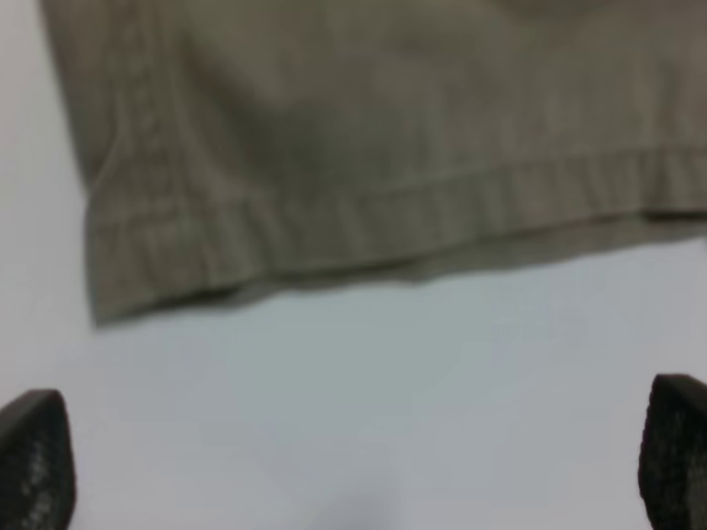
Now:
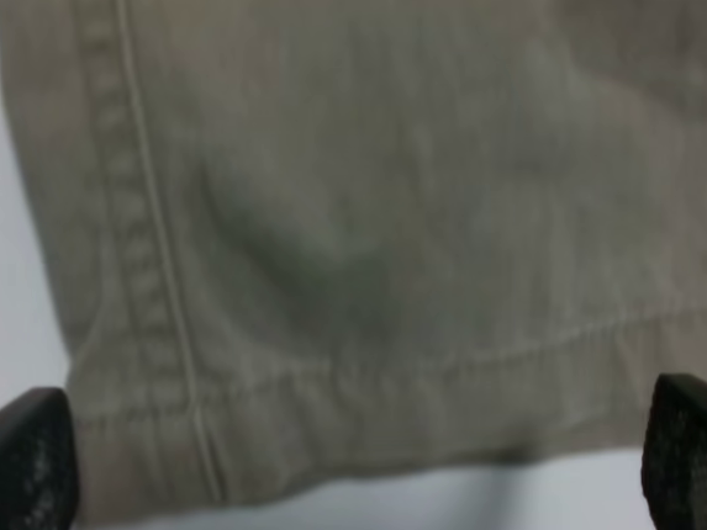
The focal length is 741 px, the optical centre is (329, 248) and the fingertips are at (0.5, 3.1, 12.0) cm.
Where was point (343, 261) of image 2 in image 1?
[286, 109]
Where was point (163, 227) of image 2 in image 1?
[160, 77]
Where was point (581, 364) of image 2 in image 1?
[461, 199]
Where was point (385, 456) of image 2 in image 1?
[320, 263]
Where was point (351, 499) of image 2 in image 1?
[296, 304]
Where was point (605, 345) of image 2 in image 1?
[478, 187]
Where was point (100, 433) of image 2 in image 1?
[114, 236]
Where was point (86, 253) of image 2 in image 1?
[103, 100]
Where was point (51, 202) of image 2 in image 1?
[77, 64]
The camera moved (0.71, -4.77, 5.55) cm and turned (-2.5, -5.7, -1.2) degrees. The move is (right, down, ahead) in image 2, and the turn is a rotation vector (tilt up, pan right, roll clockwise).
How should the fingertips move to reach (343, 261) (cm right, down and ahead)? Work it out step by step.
In image 1: (286, 109)
Lens distortion: small
Without the rotation = (286, 109) rotated by (2.5, 5.7, 1.2) degrees = (363, 75)
Shift in y = 75 − 261 = -186 px
Pixels from centre = 75 − 248 = -173 px
Depth = (focal length × move down − pixels from centre × move ahead) ÷ shift = (741 × (-4.77) − (-173) × 5.55) ÷ (-186) = (-3534.57 − (-960.15)) ÷ (-186) = -2574.42 ÷ (-186) = 13.8 cm
Right of the camera = (x − centre x) × depth ÷ focal length = (343 − 329) × 13.8 ÷ 741 = 0.3 cm
Down from the camera = (y − centre y) × depth ÷ focal length = (261 − 248) × 13.8 ÷ 741 = 0.2 cm
From the fingertips = (right, down, depth) − fingertips = (0.3, 0.2, 13.8) − (0.5, 3.1, 12.0) = (-0.2, -2.9, 1.8) cm
If I closed now, would that point be between the fingertips? no
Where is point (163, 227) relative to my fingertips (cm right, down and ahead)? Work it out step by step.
In image 1: (160, 77)
Lens distortion: small
Without the rotation = (160, 77) rotated by (2.5, 5.7, 1.2) degrees = (239, 43)
Shift in y = 43 − 227 = -184 px
Pixels from centre = 43 − 248 = -205 px
Depth = (focal length × move down − pixels from centre × move ahead) ÷ shift = (741 × (-4.77) − (-205) × 5.55) ÷ (-184) = (-3534.57 − (-1137.75)) ÷ (-184) = -2396.82 ÷ (-184) = 13.0 cm
Right of the camera = (x − centre x) × depth ÷ focal length = (163 − 329) × 13.0 ÷ 741 = -2.9 cm
Down from the camera = (y − centre y) × depth ÷ focal length = (227 − 248) × 13.0 ÷ 741 = -0.4 cm
From the fingertips = (right, down, depth) − fingertips = (-2.9, -0.4, 13.0) − (0.5, 3.1, 12.0) = (-3.4, -3.5, 1.0) cm
If I closed now, would that point be between the fingertips? no
